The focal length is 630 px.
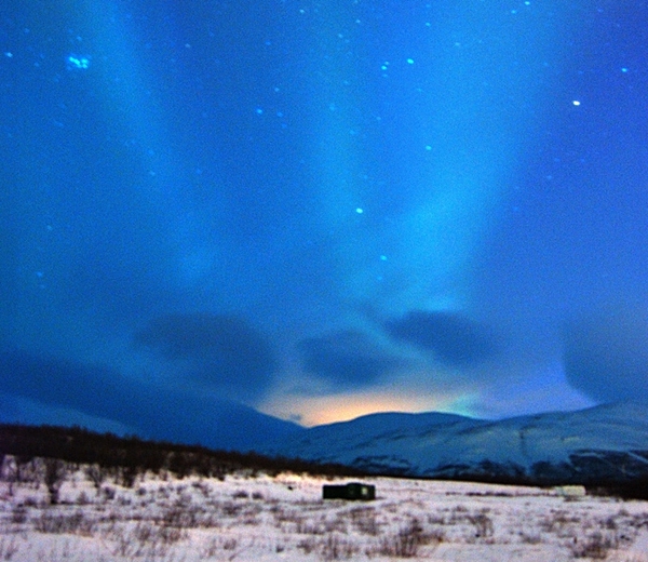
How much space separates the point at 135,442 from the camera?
43375 mm

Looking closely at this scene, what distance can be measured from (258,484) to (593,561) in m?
29.7

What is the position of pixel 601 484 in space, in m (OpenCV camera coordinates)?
(33.44, 24.57, 76.50)

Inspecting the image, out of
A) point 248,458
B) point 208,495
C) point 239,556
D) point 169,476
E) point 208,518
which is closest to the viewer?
point 239,556

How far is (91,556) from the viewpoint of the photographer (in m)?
9.31

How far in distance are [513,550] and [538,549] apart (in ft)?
1.60

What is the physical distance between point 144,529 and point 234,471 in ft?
97.6

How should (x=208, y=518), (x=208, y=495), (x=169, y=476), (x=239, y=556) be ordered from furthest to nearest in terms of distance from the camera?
(x=169, y=476) > (x=208, y=495) > (x=208, y=518) > (x=239, y=556)

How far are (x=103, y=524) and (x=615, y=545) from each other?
10.7 m

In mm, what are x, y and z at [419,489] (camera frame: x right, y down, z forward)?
(7460, 16226, 49469)

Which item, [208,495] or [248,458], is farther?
[248,458]

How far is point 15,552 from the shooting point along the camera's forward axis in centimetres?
934

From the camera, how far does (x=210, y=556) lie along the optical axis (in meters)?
10.1

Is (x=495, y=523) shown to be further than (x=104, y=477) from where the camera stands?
No

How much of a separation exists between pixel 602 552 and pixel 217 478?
2908cm

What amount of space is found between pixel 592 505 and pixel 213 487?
18622 millimetres

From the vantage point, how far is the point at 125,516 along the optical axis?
1666 cm

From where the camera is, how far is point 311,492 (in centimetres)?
3562

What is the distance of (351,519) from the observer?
1834 centimetres

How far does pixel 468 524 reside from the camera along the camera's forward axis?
1745 centimetres

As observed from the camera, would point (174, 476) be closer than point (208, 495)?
No

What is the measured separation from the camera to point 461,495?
4156 cm

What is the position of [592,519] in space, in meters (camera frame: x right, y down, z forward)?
(8.58, 7.61, 20.27)
